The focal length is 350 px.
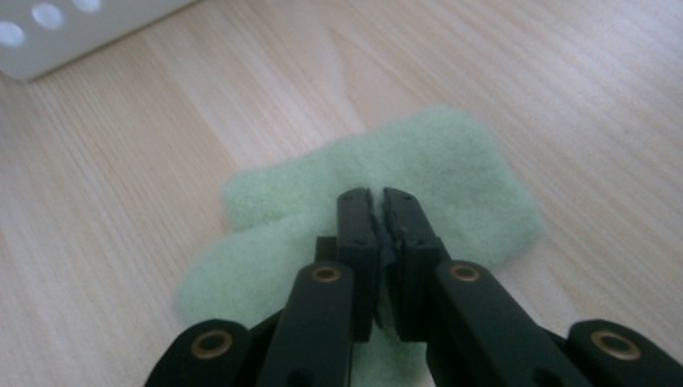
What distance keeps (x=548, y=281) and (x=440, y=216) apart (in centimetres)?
4.8

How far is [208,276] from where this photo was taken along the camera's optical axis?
9.9 centimetres

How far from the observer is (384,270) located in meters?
0.085

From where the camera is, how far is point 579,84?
14.8 centimetres

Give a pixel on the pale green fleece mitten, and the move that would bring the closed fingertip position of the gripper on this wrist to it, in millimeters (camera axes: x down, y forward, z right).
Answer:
(450,173), offset (-13, 0, 26)

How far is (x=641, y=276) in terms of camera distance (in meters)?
0.118

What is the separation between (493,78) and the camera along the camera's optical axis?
5.87 inches

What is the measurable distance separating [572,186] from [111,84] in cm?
19.1

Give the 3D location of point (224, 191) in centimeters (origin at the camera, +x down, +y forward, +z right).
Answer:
(-0.1, 13.0, -4.3)

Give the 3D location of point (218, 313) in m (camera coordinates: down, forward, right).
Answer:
(0.032, 0.094, -0.033)

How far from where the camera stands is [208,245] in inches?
4.85

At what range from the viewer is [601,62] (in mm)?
152

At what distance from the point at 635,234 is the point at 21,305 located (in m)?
0.213

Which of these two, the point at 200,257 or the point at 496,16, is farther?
the point at 496,16

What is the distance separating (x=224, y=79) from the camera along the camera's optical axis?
5.88 inches

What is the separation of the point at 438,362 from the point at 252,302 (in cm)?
5.0

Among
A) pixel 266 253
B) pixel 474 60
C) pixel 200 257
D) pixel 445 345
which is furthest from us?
pixel 474 60
